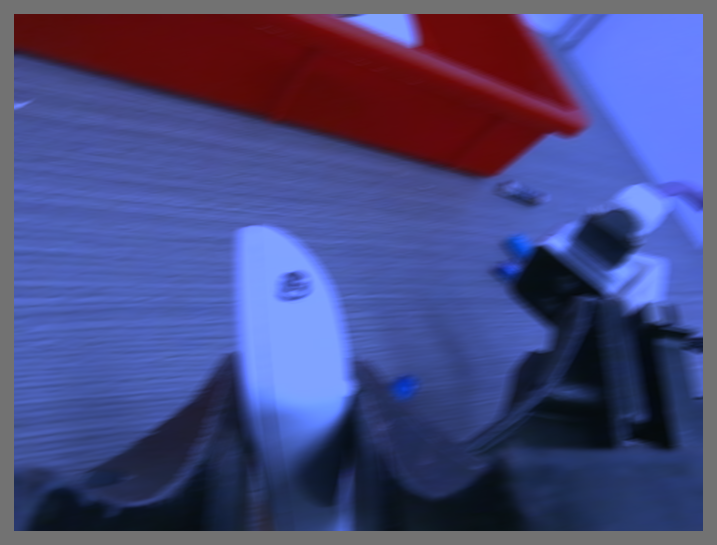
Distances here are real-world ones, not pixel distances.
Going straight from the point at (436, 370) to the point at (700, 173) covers 546 mm.
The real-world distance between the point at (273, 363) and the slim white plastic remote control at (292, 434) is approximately 14 mm.
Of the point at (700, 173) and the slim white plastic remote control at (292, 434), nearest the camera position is the slim white plastic remote control at (292, 434).
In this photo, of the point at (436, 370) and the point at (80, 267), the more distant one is the point at (436, 370).
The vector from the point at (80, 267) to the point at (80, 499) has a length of 203 mm.
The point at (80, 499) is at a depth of 37 mm.
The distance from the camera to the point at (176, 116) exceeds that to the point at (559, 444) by 104 mm.
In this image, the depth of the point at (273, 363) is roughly 95 mm.
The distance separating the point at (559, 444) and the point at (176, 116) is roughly 239 mm.
